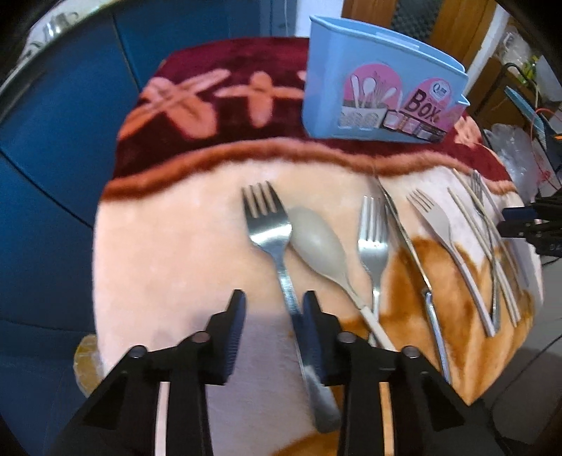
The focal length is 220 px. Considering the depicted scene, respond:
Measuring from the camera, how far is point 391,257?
0.143m

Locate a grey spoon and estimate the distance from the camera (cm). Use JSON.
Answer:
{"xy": [321, 242], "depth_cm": 13.5}

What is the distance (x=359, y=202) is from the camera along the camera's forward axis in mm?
155

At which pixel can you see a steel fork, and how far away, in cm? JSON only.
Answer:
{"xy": [270, 232], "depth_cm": 13.1}

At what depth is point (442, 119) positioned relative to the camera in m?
0.156

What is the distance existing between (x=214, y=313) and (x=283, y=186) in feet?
0.331

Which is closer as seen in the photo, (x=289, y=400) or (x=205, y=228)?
(x=289, y=400)

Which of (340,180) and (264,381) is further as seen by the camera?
(340,180)

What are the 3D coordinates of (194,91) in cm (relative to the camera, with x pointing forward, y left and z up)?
(20.4, 9.9, 18.0)

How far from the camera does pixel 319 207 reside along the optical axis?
0.152 meters

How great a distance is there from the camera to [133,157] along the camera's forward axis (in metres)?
0.169

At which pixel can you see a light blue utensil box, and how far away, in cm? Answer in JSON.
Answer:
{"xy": [379, 95], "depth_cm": 13.2}

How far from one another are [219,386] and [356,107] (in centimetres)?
23.1

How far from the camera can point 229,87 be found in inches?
8.11

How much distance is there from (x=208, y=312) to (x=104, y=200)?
0.467 ft

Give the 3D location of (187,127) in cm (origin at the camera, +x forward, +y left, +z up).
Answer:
(18.3, 8.8, 11.3)

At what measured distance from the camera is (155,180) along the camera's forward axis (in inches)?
6.22

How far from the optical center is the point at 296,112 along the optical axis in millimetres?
192

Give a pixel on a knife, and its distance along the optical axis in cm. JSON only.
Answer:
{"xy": [407, 242], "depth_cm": 14.1}

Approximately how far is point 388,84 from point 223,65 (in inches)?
9.26

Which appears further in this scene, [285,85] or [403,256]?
[285,85]
